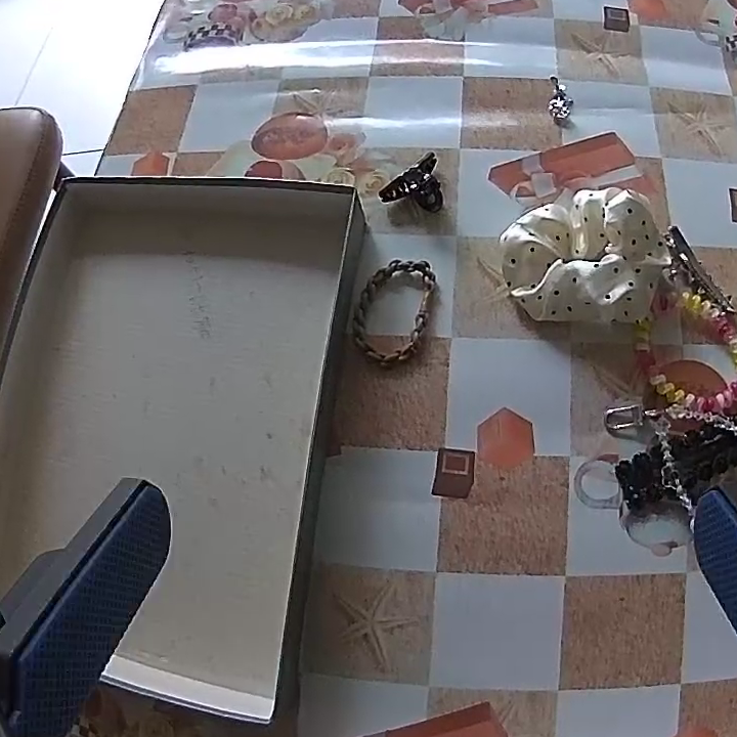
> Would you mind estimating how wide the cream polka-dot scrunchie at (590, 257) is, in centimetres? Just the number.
9.6
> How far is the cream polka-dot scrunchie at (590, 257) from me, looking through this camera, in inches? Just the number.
13.5
